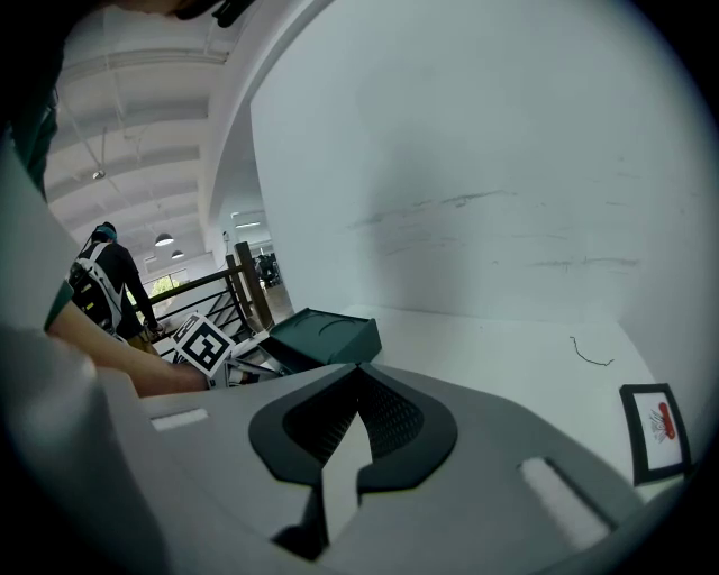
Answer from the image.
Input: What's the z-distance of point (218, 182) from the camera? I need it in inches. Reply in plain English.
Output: Close to 64.1 inches.
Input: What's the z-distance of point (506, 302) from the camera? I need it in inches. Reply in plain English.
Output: Close to 12.7 inches.
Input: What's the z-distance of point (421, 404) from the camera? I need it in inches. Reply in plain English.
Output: Close to 2.4 inches.
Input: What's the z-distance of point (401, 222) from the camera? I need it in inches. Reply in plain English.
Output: Close to 16.7 inches.
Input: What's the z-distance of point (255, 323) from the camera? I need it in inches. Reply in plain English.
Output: Close to 88.6 inches.
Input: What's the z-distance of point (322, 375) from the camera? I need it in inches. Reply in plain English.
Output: Close to 3.5 inches.
